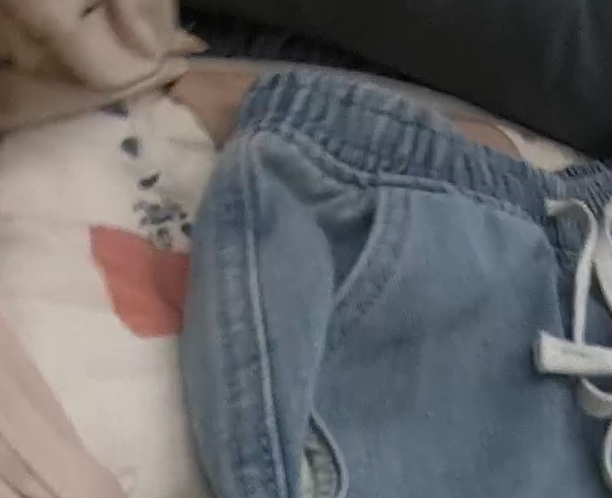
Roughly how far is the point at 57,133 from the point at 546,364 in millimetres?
188

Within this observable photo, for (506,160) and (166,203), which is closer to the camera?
(166,203)

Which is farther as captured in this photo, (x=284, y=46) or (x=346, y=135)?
(x=284, y=46)

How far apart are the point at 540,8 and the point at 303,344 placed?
0.238 metres

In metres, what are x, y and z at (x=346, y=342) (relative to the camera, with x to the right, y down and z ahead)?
(0.012, 0.027, 0.180)

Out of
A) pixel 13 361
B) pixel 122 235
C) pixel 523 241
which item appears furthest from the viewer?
pixel 523 241

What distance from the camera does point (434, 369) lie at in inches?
7.76

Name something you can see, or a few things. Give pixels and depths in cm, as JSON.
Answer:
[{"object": "jeans", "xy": [481, 402], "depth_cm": 20.3}]

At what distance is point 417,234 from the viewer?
0.619 ft

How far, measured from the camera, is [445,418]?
0.194 meters

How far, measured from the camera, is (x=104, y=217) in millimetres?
187

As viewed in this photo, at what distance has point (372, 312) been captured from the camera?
18.1 centimetres

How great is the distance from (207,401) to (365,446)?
0.056m

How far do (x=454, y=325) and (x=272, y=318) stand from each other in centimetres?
7.6

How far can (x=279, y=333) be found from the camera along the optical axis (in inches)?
5.92

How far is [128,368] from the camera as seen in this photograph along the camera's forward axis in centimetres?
16.3

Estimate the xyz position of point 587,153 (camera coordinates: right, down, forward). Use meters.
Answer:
(0.191, -0.074, 0.394)

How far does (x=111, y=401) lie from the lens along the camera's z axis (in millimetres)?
156
